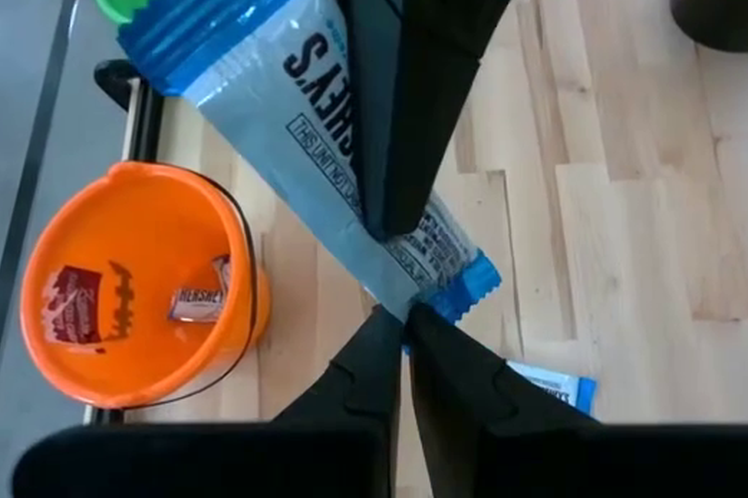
Would the orange basket at (137, 304) get closer to the centre if the camera's view shifted right?

No.

Suppose the planner flips the frame vertically. Which side, left or right, holds the orange basket at (137, 304)?

Left.

